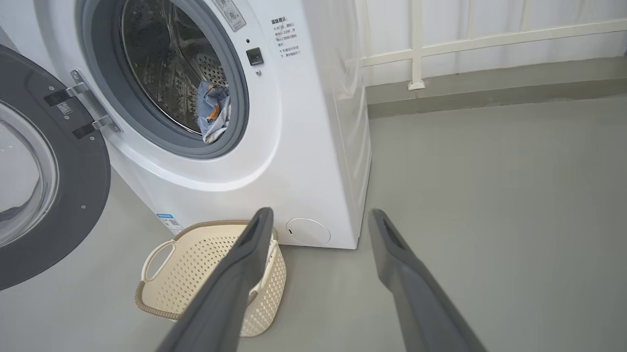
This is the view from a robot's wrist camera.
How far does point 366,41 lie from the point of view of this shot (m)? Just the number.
0.947

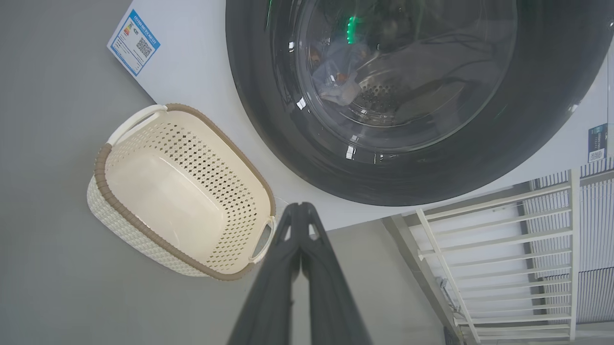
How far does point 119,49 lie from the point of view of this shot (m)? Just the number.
0.418

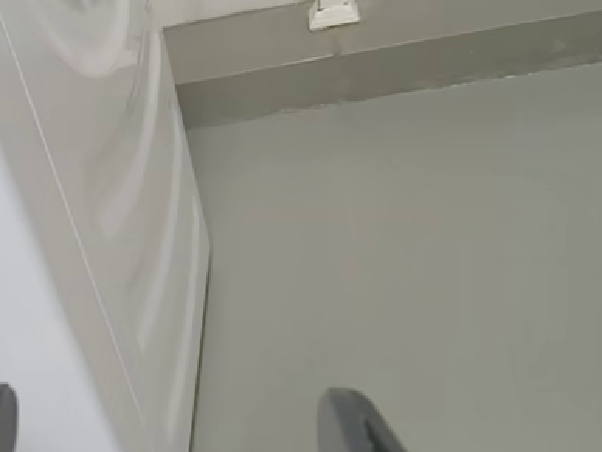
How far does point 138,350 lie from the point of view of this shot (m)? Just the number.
0.470

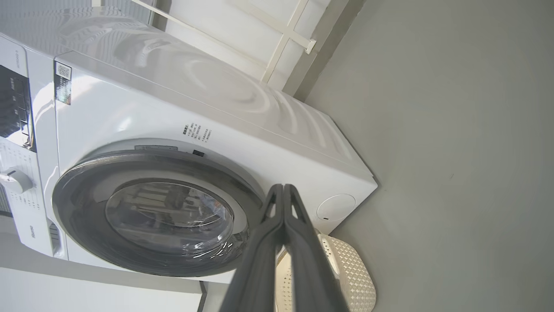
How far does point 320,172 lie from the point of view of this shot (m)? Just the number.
0.458

